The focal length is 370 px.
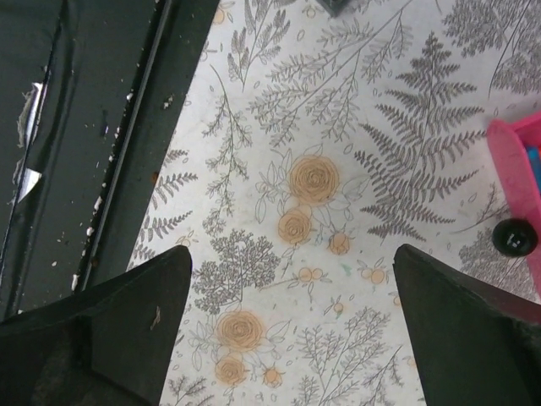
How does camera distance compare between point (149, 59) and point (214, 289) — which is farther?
point (214, 289)

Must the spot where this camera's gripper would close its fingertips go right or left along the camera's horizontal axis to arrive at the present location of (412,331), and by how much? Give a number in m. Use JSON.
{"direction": "right", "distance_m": 0.041}

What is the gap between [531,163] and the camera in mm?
242

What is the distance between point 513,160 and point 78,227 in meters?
0.335

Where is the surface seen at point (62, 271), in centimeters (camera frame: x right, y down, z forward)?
(-17.4, 5.8, 31.6)

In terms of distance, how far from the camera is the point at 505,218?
286 mm

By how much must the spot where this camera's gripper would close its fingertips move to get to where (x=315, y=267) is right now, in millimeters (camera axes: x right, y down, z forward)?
(29, 34, 155)

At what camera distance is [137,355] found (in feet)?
0.330

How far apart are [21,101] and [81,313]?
267 mm

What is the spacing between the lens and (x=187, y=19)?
269mm

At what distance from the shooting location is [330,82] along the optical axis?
0.271 meters

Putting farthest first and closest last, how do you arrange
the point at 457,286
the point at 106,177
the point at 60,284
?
the point at 60,284 → the point at 106,177 → the point at 457,286

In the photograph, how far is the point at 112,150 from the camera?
0.956 feet

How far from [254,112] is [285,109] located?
23 mm

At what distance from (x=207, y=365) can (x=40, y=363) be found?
0.959ft

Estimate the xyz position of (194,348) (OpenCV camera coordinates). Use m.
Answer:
(-0.067, 0.129, 0.327)

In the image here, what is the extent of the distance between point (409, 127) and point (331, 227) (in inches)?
3.88

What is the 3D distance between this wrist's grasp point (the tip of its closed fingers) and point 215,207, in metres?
0.158

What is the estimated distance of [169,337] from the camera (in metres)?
0.125

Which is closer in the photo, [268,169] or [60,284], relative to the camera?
[268,169]

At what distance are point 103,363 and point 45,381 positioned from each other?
0.76 inches

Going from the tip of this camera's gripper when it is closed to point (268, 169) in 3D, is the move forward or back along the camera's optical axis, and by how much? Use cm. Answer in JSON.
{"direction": "forward", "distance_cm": 13.9}

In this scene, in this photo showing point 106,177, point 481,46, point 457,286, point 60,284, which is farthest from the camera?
point 60,284

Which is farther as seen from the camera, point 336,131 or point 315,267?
point 315,267

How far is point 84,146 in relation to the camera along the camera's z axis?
29.2 cm

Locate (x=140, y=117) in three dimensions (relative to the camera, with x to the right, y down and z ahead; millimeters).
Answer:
(-99, -65, 286)

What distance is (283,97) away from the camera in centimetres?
27.5
